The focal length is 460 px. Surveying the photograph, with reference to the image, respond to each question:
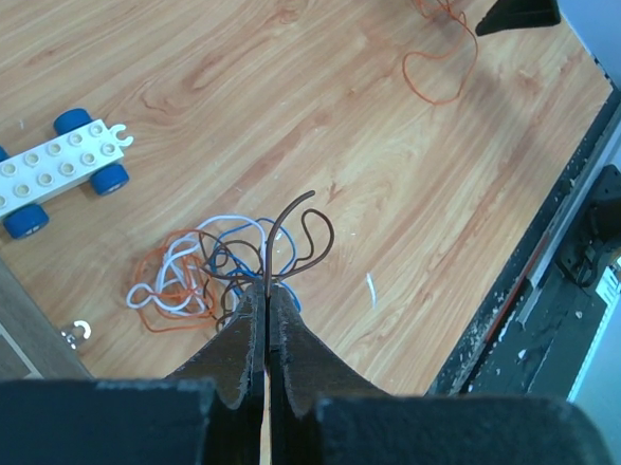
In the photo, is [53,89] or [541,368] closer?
[53,89]

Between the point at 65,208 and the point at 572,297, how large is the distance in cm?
56.6

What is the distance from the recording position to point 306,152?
436 mm

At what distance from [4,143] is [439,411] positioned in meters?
0.368

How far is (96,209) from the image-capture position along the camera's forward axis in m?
0.333

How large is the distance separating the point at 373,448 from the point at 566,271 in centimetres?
62.6

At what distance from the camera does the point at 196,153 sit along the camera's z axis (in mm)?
382

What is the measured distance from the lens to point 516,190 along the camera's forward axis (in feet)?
1.881

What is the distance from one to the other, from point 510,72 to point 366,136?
0.876 feet

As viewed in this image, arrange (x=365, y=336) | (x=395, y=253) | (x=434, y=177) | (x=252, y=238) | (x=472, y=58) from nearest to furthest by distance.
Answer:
1. (x=252, y=238)
2. (x=365, y=336)
3. (x=395, y=253)
4. (x=434, y=177)
5. (x=472, y=58)

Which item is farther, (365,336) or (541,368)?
(541,368)

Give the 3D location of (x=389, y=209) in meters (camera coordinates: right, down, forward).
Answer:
(0.079, -0.023, 0.472)

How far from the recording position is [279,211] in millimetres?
410

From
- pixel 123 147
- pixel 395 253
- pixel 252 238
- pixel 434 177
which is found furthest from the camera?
pixel 434 177

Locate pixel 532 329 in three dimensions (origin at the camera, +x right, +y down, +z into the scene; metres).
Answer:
(0.250, 0.110, 0.534)

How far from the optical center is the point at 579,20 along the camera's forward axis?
30.03 inches

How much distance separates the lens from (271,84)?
43.2cm

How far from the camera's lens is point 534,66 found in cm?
64.3

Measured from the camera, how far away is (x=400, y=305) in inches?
17.93

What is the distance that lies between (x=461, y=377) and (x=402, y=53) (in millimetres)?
357

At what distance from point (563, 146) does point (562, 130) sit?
23mm

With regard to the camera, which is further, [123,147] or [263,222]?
[263,222]

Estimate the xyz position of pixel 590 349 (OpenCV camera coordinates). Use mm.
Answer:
(335, 141, 571)
